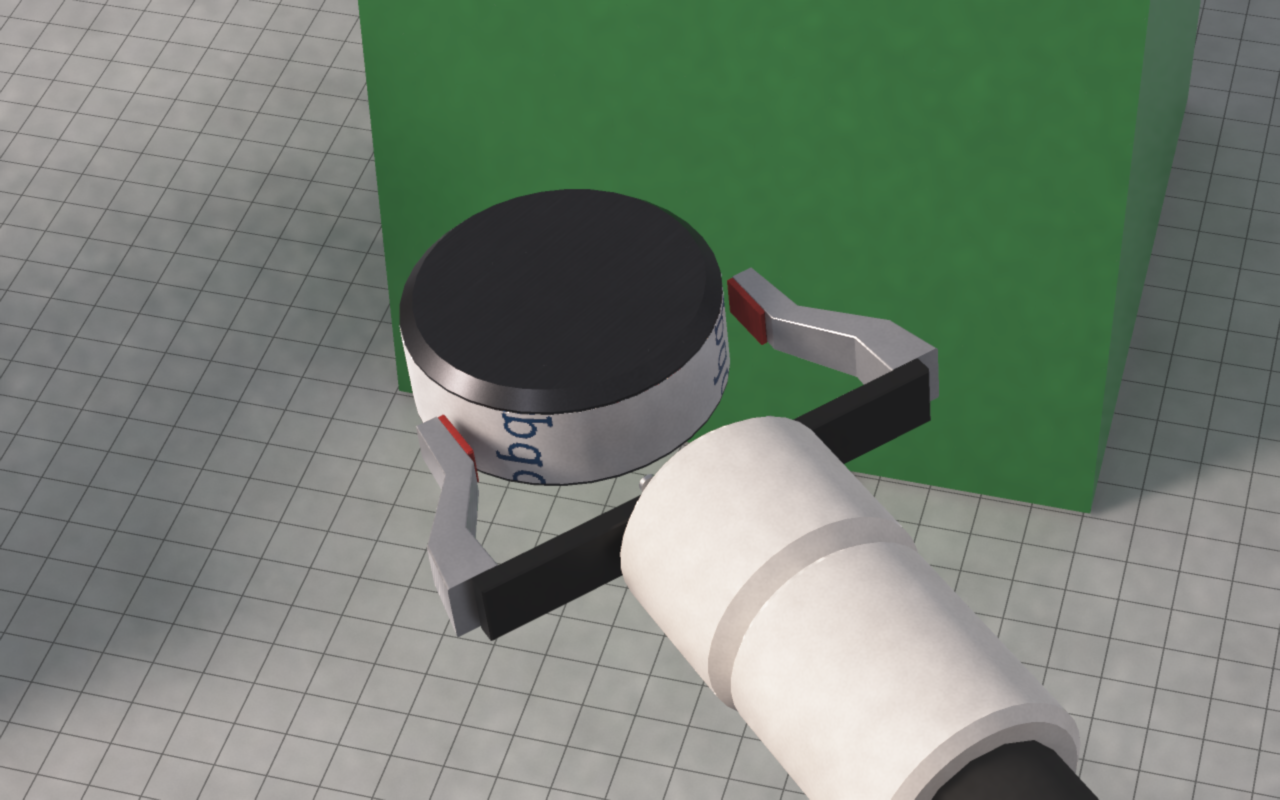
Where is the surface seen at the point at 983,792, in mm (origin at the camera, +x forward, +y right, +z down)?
(648, 74, 85)

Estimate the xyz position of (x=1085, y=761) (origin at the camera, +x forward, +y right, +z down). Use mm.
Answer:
(1660, 247, 201)

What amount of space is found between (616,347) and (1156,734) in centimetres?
98.0

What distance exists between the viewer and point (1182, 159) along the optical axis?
204.2cm

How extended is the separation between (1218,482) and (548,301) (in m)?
1.109

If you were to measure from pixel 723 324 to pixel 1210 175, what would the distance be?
130.7 centimetres

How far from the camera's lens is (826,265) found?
1717 mm

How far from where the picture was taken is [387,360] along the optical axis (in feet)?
6.272

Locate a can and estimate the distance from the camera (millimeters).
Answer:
(567,335), 765 millimeters

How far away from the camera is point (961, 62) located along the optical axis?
1594 mm

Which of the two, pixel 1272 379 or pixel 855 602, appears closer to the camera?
pixel 855 602

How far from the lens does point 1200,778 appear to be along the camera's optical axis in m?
1.650

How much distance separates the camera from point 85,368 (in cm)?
191.2

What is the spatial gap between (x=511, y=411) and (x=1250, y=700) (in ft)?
3.355

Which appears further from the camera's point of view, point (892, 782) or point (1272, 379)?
point (1272, 379)

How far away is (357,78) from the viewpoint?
212.8 cm

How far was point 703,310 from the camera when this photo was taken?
76.9 cm

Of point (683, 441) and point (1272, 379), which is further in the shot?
point (1272, 379)
